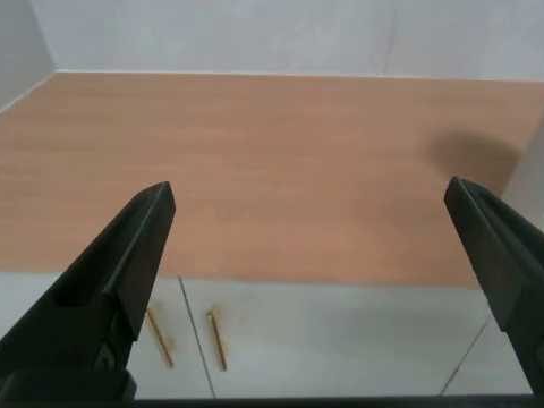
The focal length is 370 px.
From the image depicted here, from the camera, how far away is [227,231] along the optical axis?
0.452 metres

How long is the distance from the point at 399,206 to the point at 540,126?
0.189 m

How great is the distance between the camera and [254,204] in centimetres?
48.9

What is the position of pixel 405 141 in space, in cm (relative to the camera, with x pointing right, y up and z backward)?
(22.5, 10.6, -61.2)

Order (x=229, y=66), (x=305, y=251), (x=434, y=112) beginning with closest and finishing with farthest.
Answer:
1. (x=305, y=251)
2. (x=434, y=112)
3. (x=229, y=66)

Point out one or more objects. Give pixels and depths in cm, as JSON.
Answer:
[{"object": "white cabinet fronts", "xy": [297, 329], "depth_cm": 50.9}]

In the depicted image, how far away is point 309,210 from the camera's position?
48.1cm

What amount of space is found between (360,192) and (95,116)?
18.96 inches

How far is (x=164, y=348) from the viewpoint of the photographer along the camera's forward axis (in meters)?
0.561

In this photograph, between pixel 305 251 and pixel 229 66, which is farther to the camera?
pixel 229 66

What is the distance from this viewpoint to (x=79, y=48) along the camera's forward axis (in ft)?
2.734

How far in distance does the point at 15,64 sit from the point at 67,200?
420 mm

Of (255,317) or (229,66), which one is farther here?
(229,66)

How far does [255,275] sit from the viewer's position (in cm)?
40.6

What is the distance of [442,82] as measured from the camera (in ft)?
2.643

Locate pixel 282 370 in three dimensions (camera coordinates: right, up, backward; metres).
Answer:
(0.019, -0.290, -0.633)

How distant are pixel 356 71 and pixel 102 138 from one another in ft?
1.816

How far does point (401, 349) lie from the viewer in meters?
0.545
